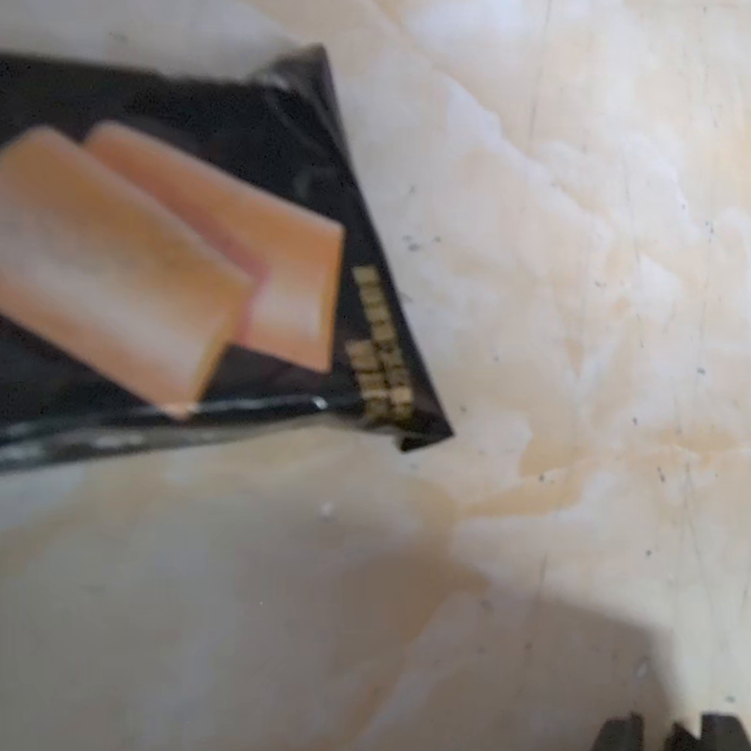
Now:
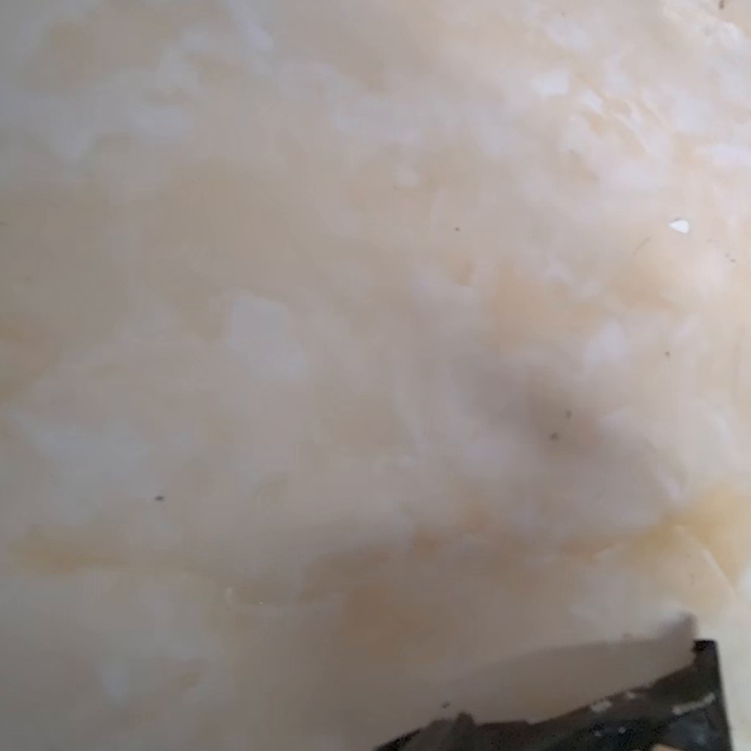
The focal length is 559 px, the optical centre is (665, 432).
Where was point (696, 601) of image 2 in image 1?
[305, 24]
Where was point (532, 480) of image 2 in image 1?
out of view
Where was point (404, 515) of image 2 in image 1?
out of view
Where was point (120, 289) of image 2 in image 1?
out of view
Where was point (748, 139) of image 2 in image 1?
out of view
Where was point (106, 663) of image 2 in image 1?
out of view
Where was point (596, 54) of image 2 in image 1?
out of view
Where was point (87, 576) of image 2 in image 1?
out of view
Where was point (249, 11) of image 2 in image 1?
out of view
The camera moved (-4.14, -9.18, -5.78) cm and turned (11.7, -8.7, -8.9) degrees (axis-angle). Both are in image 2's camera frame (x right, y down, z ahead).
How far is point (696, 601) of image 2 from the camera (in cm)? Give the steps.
In image 1: (305, 24)
Lens distortion: small, but non-square pixels can throw off triangulation
Depth: about 16.0 cm
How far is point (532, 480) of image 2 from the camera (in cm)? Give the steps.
In image 1: out of view, so can't triangulate
Depth: about 14.6 cm
